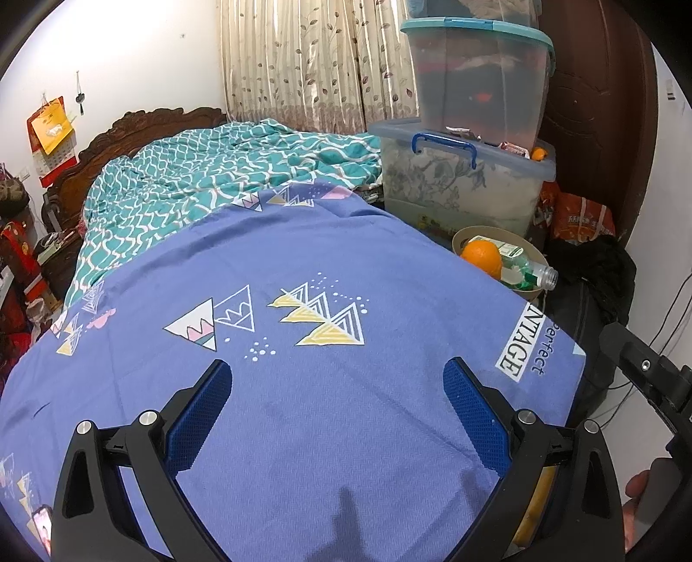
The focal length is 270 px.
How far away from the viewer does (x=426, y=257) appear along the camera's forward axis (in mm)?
419

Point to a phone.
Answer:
(43, 525)

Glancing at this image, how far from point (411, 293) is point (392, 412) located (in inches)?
6.89

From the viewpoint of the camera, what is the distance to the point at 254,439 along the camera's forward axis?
22.1cm

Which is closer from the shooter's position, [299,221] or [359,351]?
[359,351]

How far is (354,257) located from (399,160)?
0.34 metres

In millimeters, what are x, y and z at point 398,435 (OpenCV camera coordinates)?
(56, 135, 218)

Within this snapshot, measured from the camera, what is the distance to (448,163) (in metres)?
0.51

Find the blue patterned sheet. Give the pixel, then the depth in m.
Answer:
[302,432], 0.226 m

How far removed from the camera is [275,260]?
0.45m

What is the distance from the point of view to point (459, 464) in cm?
18.6

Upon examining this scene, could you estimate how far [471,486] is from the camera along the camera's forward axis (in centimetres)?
16.8

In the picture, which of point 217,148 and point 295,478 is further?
point 217,148

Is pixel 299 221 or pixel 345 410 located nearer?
pixel 345 410

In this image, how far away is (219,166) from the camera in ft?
3.67

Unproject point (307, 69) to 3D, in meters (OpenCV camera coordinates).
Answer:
(-0.193, -1.366, 1.206)

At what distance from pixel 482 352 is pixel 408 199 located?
1.610 ft

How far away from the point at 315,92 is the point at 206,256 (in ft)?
4.71

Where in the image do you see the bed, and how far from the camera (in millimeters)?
(143, 129), 1397 millimeters

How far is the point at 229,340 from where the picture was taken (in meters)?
0.32
